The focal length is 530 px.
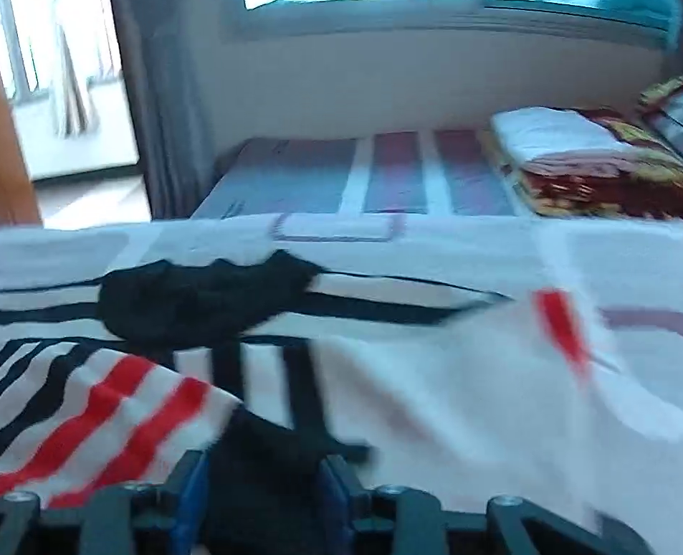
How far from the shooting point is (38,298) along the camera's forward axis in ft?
1.189

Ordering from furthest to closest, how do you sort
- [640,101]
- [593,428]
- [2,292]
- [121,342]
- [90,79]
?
[90,79] → [640,101] → [2,292] → [121,342] → [593,428]

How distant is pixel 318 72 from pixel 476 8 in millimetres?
607

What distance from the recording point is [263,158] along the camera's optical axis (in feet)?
5.383

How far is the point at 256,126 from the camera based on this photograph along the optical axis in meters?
1.822

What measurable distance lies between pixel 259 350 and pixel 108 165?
3385 millimetres

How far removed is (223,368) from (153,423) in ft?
0.177

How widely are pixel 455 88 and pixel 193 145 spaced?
36.45 inches

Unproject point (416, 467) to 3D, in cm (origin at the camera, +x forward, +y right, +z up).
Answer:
(21.5, 3.4, -8.0)

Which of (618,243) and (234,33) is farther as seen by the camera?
(234,33)

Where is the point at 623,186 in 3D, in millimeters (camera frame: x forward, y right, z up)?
(1118, 670, 227)

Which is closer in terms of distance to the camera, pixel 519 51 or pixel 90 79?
pixel 519 51

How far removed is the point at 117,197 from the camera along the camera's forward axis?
297.3 centimetres

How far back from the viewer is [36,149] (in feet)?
10.616

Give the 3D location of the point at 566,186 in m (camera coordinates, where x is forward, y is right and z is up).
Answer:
(1.144, 0.523, 0.218)

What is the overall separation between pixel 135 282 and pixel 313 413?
0.192 m

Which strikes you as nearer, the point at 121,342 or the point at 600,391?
the point at 600,391

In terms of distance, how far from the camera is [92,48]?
3.100m

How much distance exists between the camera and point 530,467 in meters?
0.207

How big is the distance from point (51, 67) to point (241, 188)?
8.684ft

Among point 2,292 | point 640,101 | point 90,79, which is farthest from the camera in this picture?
point 90,79

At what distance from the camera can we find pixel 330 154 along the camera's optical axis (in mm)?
1641

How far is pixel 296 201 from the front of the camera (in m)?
1.287
